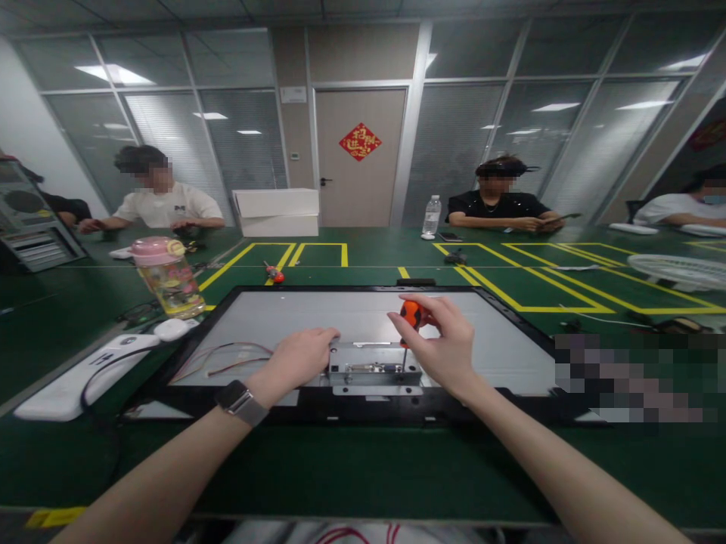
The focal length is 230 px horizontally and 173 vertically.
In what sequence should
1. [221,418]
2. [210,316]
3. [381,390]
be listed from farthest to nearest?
1. [210,316]
2. [381,390]
3. [221,418]

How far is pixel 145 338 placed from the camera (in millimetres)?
366

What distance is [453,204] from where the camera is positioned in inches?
63.41

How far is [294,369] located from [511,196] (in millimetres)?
1817

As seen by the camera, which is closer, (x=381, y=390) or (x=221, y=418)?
(x=221, y=418)

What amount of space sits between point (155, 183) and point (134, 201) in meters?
0.284

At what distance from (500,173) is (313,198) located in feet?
3.909

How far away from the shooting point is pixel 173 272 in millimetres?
405

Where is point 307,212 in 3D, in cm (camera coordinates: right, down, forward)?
(-25.1, -35.3, 99.7)

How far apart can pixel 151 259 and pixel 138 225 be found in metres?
1.557

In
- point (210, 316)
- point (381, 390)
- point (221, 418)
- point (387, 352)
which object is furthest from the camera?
point (210, 316)

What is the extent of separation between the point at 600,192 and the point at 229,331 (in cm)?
529.7

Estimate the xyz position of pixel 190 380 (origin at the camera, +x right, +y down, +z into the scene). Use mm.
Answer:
(-244, 203, 310)

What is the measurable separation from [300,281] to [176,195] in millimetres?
1407

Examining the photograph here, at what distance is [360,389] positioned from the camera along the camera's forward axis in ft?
1.035

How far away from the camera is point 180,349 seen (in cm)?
35.5

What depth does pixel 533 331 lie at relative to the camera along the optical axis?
469mm

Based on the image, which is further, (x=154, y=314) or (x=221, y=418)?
(x=154, y=314)

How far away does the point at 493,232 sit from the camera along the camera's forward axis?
4.096 ft

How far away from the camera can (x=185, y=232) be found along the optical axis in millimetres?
1056

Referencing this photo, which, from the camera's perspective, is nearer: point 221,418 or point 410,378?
point 221,418

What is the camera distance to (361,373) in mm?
331

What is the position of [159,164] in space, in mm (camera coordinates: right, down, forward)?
(-1135, -796, 1115)
